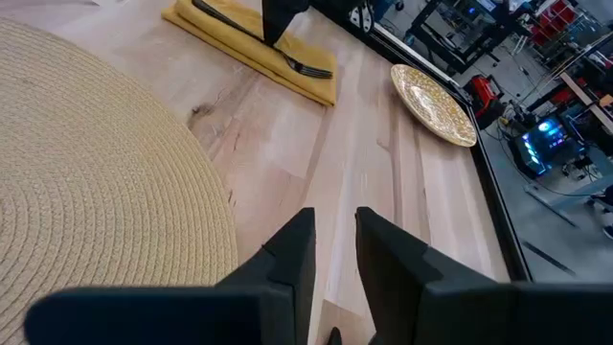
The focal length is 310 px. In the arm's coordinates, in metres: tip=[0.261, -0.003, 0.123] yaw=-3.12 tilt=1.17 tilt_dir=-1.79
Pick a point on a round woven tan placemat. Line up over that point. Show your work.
Round woven tan placemat: at (116, 218)
Spot straight below the gripper: (221, 325)
Offset right in the picture ≈ -0.081 m
Offset up in the picture ≈ 0.053 m
Picture right, in the arm's axes = (cos(yaw), sin(yaw)) = (cos(-3.12), sin(-3.12)) = (-1.000, -0.022)
Picture up, in the arm's axes = (-sin(yaw), cos(yaw)) = (0.022, -1.000)
Move = offset right · picture right + offset up · picture up = -0.081 · (-1.000, -0.022) + 0.053 · (0.022, -1.000) = (0.082, -0.051) m
New position = tip + move = (0.261, -0.003) + (0.082, -0.051) = (0.343, -0.054) m
Distance to move = √(0.082² + (-0.051)²) = 0.097 m
Lined up before the move (within 0.02 m)? 0.097 ≥ 0.02, so no
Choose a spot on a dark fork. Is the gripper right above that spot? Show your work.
Dark fork: at (313, 72)
Spot straight below the gripper: (221, 325)
Offset right in the picture ≈ 0.063 m
Offset up in the picture ≈ 0.330 m
Picture right, in the arm's axes = (cos(yaw), sin(yaw)) = (cos(-3.12), sin(-3.12)) = (-1.000, -0.022)
Picture up, in the arm's axes = (-sin(yaw), cos(yaw)) = (0.022, -1.000)
Move = offset right · picture right + offset up · picture up = 0.063 · (-1.000, -0.022) + 0.330 · (0.022, -1.000) = (-0.056, -0.331) m
New position = tip + move = (0.261, -0.003) + (-0.056, -0.331) = (0.205, -0.334) m
Distance to move = √((-0.056)² + (-0.331)²) = 0.336 m
Lined up (within 0.02 m)? 0.336 ≥ 0.02, so no
